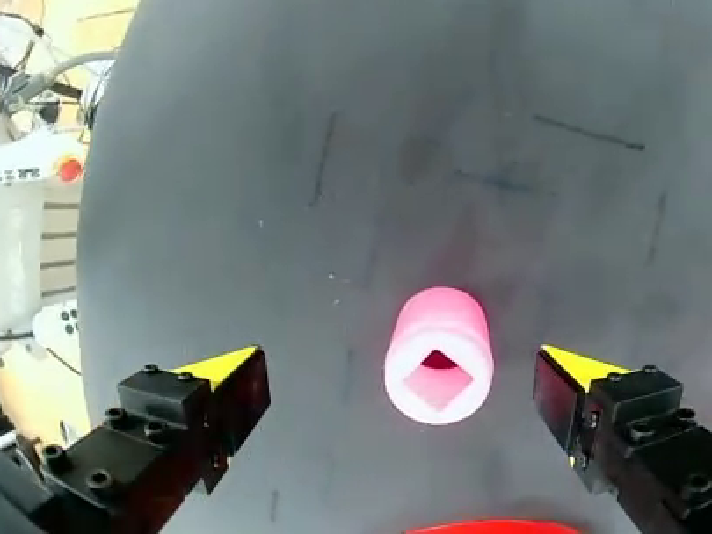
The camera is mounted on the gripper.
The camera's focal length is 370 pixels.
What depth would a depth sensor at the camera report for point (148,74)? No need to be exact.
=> 182 mm
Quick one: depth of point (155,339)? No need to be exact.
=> 207 mm
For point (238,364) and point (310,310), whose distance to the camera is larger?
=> Point (310,310)
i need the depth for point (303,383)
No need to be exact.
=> 181 mm
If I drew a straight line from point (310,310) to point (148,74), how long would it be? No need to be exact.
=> 174 mm
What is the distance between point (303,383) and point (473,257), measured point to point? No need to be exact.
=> 104 mm
